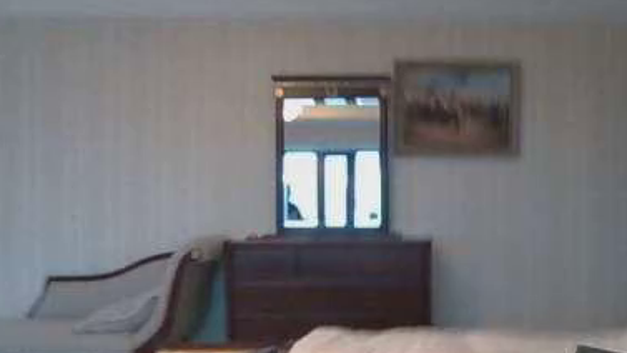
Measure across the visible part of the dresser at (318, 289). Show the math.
Physical span ≈ 113.7 cm
Edge pixels: (227, 289), (429, 289)
Span in the image = 429 - 227 = 202 px
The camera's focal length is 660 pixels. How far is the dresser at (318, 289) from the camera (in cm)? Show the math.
Depth = focal length × physical span / span in the image = 660 × 113.7 / 202 = 371.5 cm
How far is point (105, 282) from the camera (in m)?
4.011
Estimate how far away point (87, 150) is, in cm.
411.7
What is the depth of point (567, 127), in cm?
423.7
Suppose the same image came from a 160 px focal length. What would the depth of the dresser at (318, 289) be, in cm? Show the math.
Depth = focal length × physical span / span in the image = 160 × 113.7 / 202 = 90.1 cm
